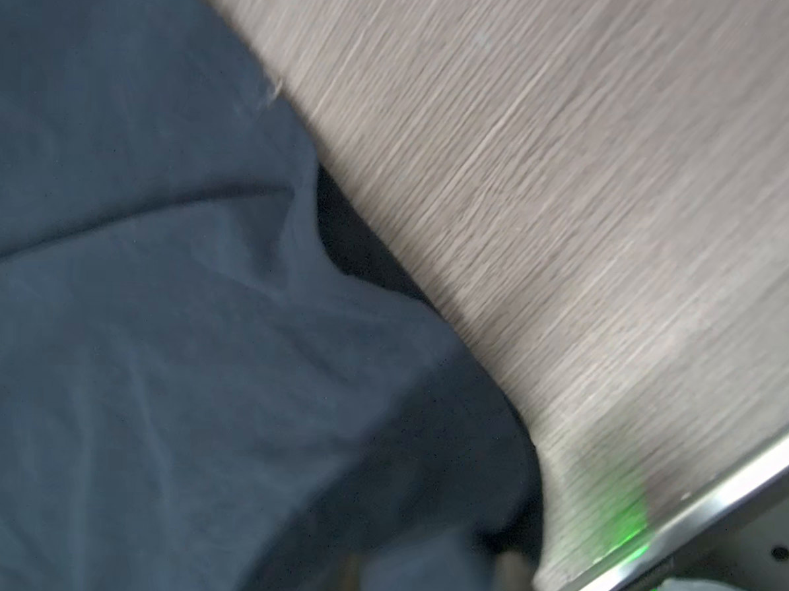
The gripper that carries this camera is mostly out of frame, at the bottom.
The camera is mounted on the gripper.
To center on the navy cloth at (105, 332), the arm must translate left.
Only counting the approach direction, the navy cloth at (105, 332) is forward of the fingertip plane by 159 mm.
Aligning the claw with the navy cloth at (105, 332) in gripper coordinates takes 185 mm left and 30 mm down.
